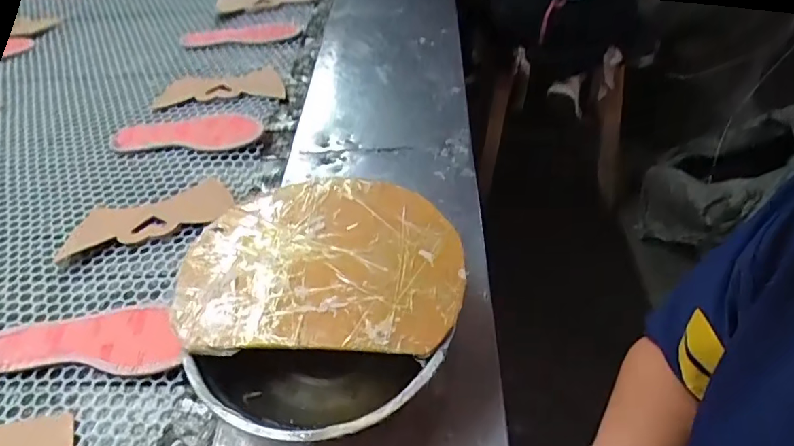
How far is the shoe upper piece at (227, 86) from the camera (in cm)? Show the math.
Endpoints: (151, 102), (286, 91)
True size ≈ 22.6 cm
Apparent size = sqrt((286 - 151)^2 + (102 - 91)^2) = 135 px
Focal length ≈ 510 px
Depth = focal length * true size / apparent size = 510 * 22.6 / 135 = 85.4 cm
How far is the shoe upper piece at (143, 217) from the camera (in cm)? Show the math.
Endpoints: (59, 248), (234, 201)
True size ≈ 22.8 cm
Apparent size = sqrt((234 - 59)^2 + (248 - 201)^2) = 181 px
Depth = focal length * true size / apparent size = 510 * 22.8 / 181 = 64.2 cm
